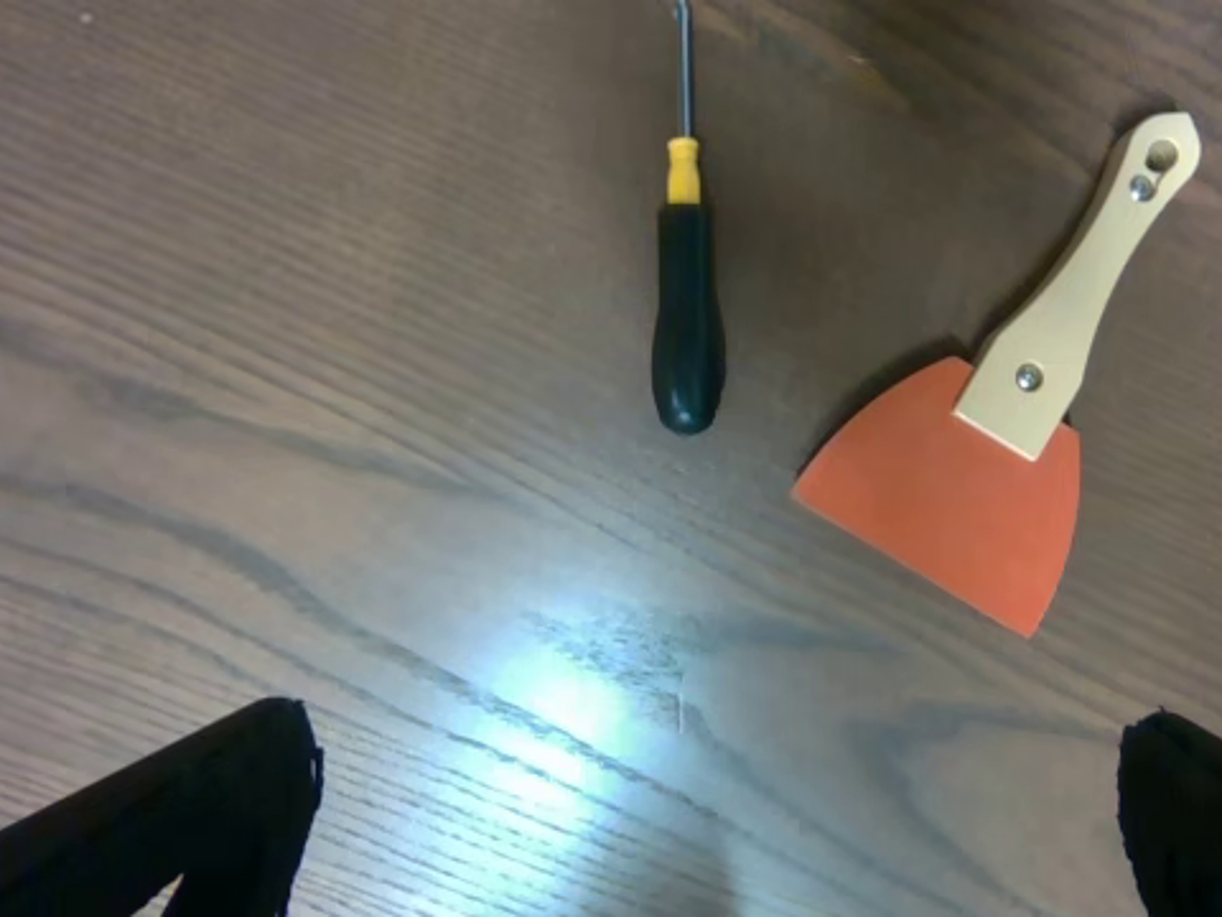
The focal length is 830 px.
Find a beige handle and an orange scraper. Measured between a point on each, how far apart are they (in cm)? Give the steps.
Beige handle: at (1019, 393), depth ≈ 28.0 cm
Orange scraper: at (948, 472), depth ≈ 28.2 cm
Difference in the image plane ≈ 3.6 cm
Depth difference = 28.2 - 28.0 = 0.2 cm
Distance = sqrt(difference in the image plane^2 + depth difference^2) = sqrt(3.6^2 + 0.2^2) = 3.6 cm
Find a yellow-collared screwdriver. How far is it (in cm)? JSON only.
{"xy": [686, 352], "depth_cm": 27.3}
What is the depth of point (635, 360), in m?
0.292
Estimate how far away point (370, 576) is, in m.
0.292
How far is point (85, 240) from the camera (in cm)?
28.5
